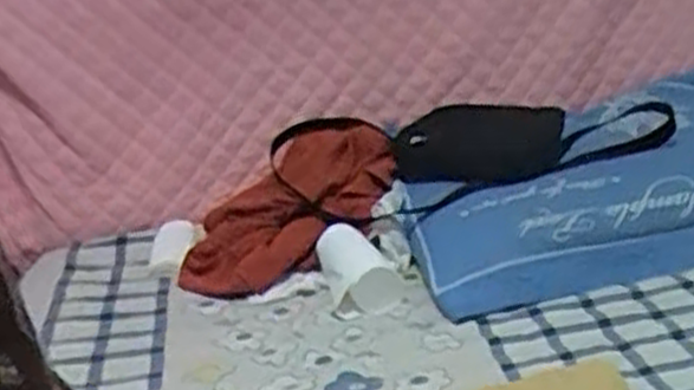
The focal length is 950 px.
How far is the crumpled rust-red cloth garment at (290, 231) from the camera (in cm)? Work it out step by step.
Opposite edges: (195, 293), (379, 132)
Actual size ≈ 33.5 cm
Apparent size = √((379 - 195)² + (293 - 132)²) = 244 px
Depth = focal length × actual size / apparent size = 950 × 33.5 / 244 = 130.4 cm
